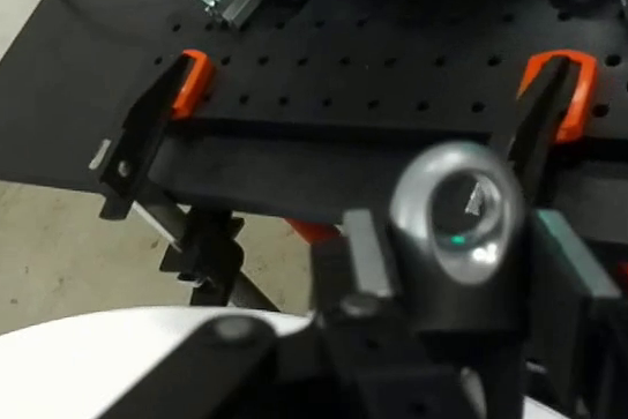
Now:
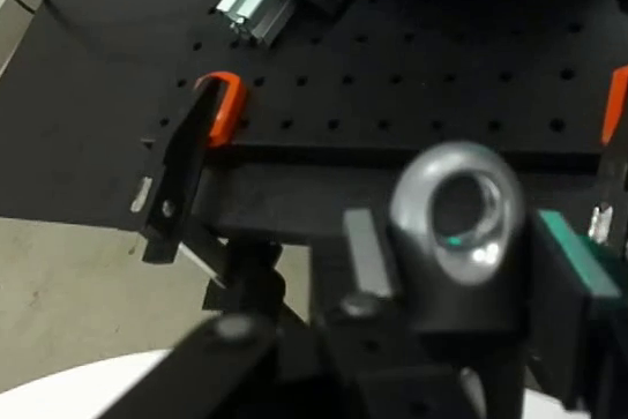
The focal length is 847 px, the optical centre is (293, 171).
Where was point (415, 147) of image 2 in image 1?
[353, 124]
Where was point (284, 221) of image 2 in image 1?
[237, 189]
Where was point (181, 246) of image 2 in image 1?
[135, 205]
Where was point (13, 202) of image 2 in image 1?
[1, 164]
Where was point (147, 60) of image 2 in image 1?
[133, 40]
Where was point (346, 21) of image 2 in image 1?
[308, 8]
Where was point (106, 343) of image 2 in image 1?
hidden
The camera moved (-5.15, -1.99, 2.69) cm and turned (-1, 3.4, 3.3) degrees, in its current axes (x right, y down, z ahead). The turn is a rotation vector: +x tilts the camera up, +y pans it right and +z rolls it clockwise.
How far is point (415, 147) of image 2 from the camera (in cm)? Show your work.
Same point in image 1: (353, 124)
Lens distortion: small
Without the rotation = (353, 124) rotated by (1, -3.4, -3.3) degrees = (299, 107)
Shift in x = 299 − 415 = -116 px
Pixels from centre = 299 − 293 = 6 px
Depth = (focal length × move right − pixels from centre × move ahead) / shift = (847 × (-5.15) − 6 × 2.69) / (-116) = (-4362.05 − 16.14) / (-116) = -4378.19 / (-116) = 37.7 cm
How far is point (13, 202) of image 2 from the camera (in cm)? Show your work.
Same point in image 1: (1, 164)
Lens distortion: small
Without the rotation = (1, 164) rotated by (1, -3.4, -3.3) degrees = (-57, 168)
Shift in x = -57 − 13 = -70 px
Pixels from centre = -57 − 293 = -350 px
Depth = (focal length × move right − pixels from centre × move ahead) / shift = (847 × (-5.15) − (-350) × 2.69) / (-70) = (-4362.05 − (-941.5)) / (-70) = -3420.55 / (-70) = 48.9 cm
